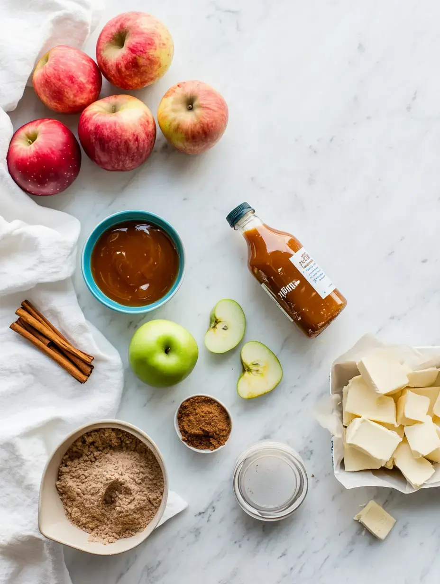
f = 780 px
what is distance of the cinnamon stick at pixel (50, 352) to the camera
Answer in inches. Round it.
32 inches
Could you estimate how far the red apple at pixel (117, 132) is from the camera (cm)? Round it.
78 centimeters
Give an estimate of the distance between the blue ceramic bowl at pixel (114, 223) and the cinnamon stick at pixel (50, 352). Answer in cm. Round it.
15 centimeters
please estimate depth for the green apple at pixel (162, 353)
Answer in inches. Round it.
31 inches
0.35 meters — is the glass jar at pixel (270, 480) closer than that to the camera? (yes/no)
No
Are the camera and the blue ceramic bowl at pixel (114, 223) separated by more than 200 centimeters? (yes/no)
No
